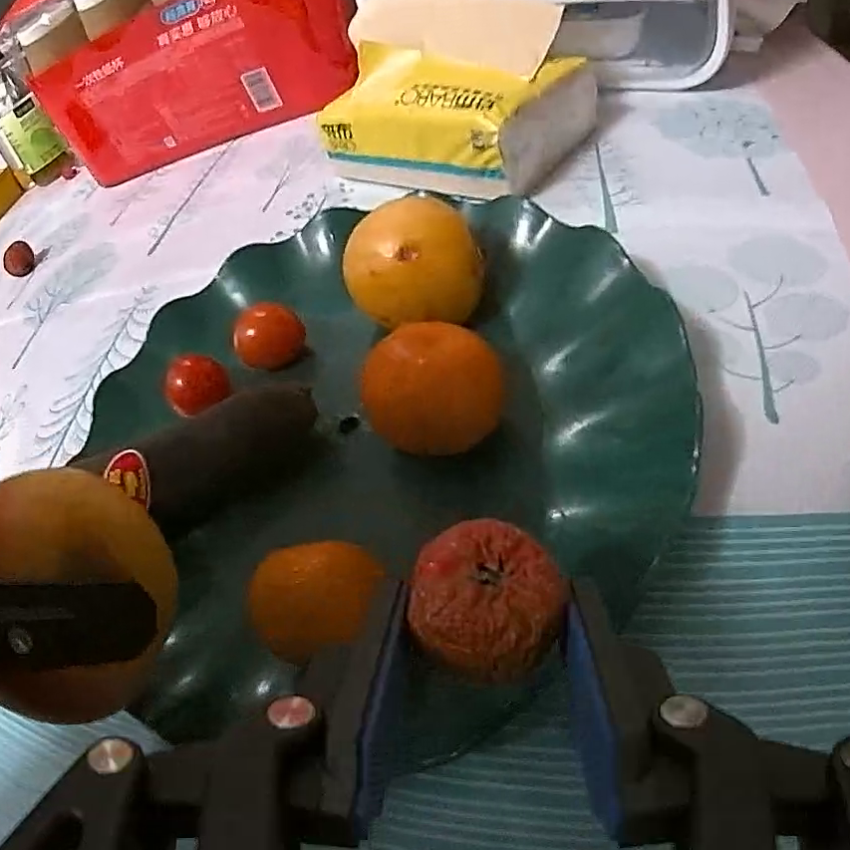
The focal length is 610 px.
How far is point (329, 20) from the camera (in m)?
0.386
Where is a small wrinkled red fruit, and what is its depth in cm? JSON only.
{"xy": [487, 614], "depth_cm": 10.3}
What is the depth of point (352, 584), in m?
0.148
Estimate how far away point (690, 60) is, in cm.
33.2
